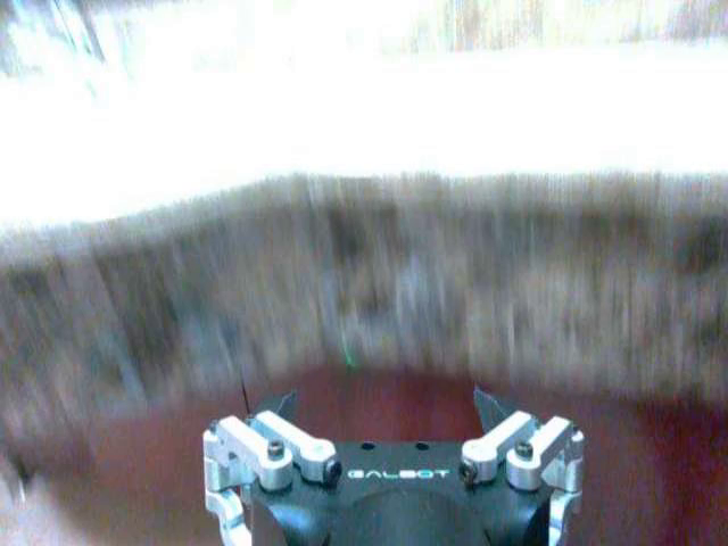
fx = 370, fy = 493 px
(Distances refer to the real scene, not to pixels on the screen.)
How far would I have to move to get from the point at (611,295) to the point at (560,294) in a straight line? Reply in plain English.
The distance of the point at (611,295) from the point at (560,294) is about 48 millimeters.
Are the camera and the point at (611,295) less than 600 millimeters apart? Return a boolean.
true
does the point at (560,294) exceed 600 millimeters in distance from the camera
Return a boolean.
false
